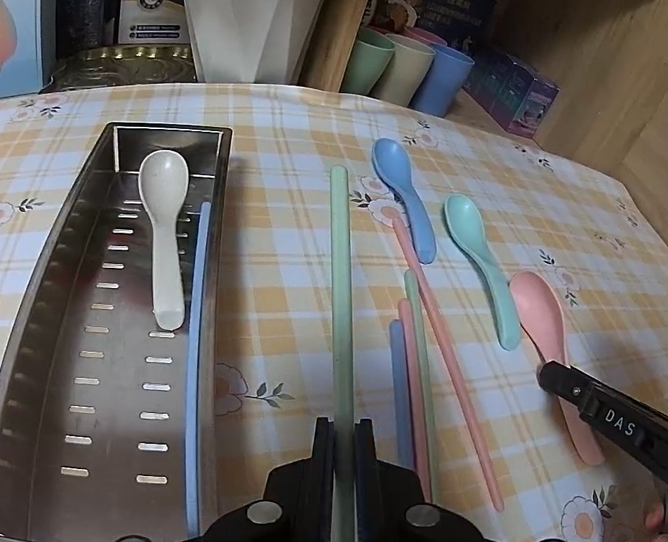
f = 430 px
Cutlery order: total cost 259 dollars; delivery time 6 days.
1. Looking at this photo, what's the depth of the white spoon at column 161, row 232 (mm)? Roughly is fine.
244 millimeters.
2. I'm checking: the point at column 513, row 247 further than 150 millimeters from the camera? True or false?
True.
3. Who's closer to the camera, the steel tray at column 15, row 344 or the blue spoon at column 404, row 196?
The steel tray.
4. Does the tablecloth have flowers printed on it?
Yes, it has a floral print.
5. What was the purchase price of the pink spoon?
The photo does not show what the pink spoon cost, so I cannot tell.
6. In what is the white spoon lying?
In the slotted metal tray.
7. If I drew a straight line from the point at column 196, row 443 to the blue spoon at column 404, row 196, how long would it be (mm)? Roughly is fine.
256 millimeters.
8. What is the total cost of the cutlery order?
The total cost of the cutlery order is 259 dollars.
